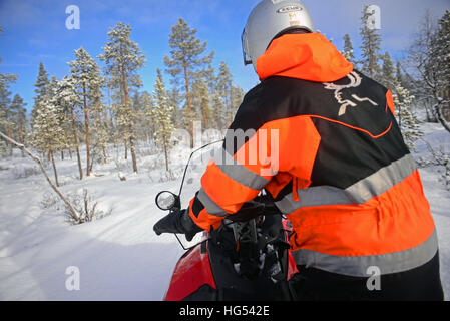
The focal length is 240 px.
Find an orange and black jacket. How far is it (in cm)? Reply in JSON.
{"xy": [324, 164], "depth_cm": 77.8}
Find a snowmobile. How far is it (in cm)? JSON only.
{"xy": [234, 255], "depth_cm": 110.5}
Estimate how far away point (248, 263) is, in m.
1.071
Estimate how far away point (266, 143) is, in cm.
80.9
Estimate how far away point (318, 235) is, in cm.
82.1
